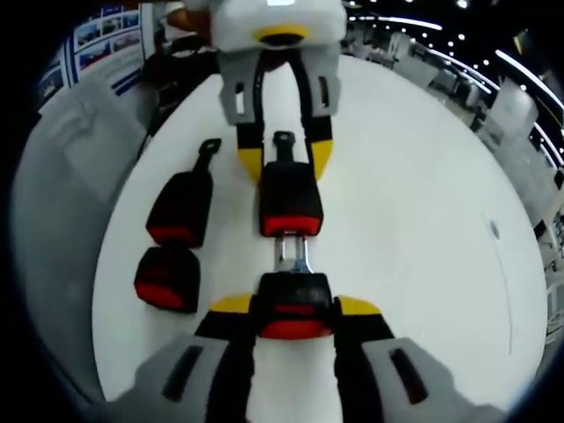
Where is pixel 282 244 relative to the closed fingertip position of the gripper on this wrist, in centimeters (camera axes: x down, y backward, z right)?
(-3.8, -2.7, -0.8)

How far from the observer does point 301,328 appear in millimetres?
107

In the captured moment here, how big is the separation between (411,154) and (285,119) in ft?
0.733

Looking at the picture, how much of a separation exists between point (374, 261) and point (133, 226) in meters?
0.249

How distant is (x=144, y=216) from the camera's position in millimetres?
160

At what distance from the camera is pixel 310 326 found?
107 mm

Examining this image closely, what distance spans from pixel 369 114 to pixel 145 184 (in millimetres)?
416

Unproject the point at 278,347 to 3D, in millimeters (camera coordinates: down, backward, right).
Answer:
(96, -112, -7)

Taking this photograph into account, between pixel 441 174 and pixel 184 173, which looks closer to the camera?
pixel 184 173

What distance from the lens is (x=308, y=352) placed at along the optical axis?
0.363 feet

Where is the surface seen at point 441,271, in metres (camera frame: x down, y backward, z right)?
(0.062, -0.148, 0.170)

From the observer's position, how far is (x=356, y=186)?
20.1 centimetres

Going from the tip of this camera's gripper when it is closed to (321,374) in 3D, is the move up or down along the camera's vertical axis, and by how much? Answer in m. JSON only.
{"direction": "down", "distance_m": 0.057}

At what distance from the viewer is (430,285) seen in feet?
0.459

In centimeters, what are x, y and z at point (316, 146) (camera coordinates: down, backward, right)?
(-6.1, -15.4, 2.6)

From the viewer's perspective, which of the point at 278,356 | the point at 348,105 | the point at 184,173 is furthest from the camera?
the point at 348,105

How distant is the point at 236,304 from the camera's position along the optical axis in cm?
9.4

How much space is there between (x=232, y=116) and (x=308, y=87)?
6.6cm

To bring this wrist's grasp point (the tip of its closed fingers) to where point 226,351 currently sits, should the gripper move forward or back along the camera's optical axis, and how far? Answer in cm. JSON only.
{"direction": "back", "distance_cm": 6.9}

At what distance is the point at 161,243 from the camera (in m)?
0.135

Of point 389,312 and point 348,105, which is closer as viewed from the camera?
point 389,312

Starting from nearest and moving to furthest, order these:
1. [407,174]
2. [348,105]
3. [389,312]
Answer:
1. [389,312]
2. [407,174]
3. [348,105]

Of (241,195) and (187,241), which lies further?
(241,195)

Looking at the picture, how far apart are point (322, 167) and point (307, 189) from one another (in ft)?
0.111

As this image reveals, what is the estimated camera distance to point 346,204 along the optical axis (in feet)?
0.610

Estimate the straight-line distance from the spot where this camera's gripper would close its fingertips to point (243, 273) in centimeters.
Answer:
4.5

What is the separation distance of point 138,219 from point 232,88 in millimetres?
164
